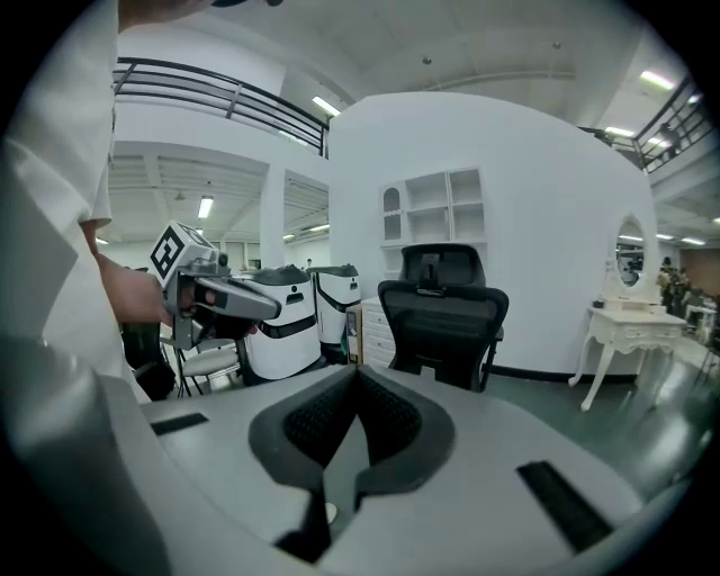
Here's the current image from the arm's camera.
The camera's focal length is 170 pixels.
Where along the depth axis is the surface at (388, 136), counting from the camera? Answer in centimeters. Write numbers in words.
One hundred sixty-nine centimetres.
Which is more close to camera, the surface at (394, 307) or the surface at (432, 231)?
The surface at (394, 307).
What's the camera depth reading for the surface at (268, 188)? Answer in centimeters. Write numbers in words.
One hundred seventy-four centimetres.
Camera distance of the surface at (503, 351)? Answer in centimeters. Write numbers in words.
One hundred twenty-seven centimetres.
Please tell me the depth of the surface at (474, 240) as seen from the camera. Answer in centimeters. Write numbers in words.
One hundred twenty-four centimetres.
